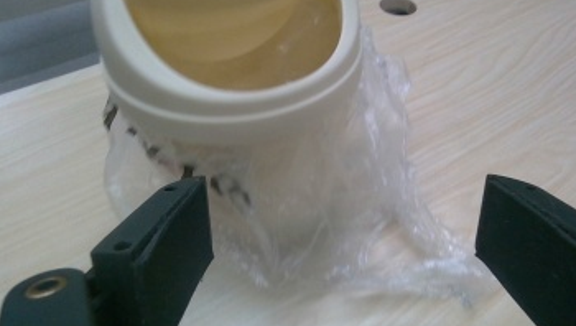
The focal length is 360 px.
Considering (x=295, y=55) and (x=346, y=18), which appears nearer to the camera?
(x=346, y=18)

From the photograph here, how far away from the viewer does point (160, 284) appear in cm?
7.2

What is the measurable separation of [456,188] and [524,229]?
229 mm

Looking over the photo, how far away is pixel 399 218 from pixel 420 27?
282mm

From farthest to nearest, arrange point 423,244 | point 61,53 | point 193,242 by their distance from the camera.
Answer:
point 61,53 > point 423,244 > point 193,242

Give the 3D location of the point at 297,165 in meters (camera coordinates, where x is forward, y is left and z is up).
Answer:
(0.193, -0.005, -0.001)

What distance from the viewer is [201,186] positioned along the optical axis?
9.4cm

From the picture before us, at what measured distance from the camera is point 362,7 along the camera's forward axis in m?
0.47

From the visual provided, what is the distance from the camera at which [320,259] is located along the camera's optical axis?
258 millimetres

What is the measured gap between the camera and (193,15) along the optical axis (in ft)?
0.55

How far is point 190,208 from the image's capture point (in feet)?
0.28

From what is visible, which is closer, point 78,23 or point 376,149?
point 376,149

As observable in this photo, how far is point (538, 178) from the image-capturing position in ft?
0.96

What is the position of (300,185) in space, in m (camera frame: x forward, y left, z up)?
(0.203, -0.007, -0.013)

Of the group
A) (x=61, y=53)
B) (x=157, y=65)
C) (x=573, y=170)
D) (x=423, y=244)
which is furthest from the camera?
(x=61, y=53)

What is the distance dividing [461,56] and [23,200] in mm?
449

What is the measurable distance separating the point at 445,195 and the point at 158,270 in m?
0.27

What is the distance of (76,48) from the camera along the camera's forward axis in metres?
1.44

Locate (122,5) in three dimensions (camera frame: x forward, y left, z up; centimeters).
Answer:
(14.9, 6.6, 6.3)

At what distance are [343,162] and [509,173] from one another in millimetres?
178

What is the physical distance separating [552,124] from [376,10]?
0.830ft

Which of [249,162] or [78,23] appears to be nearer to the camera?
[249,162]

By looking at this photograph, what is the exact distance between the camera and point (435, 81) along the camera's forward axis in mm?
373
